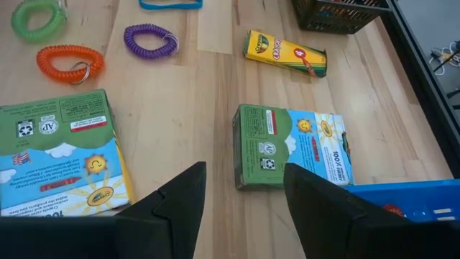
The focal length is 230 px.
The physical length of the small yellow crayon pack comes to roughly 10cm.
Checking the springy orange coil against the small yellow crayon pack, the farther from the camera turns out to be the small yellow crayon pack.
